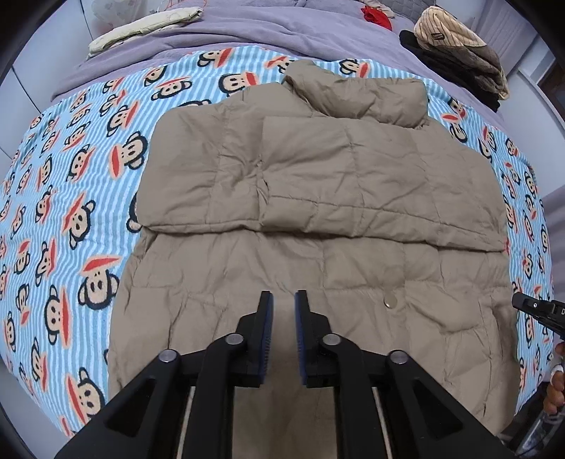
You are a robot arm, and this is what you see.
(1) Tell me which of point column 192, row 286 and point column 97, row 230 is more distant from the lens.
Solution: point column 97, row 230
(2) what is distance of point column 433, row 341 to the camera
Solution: 16.4 centimeters
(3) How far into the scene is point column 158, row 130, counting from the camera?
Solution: 19.9 centimeters
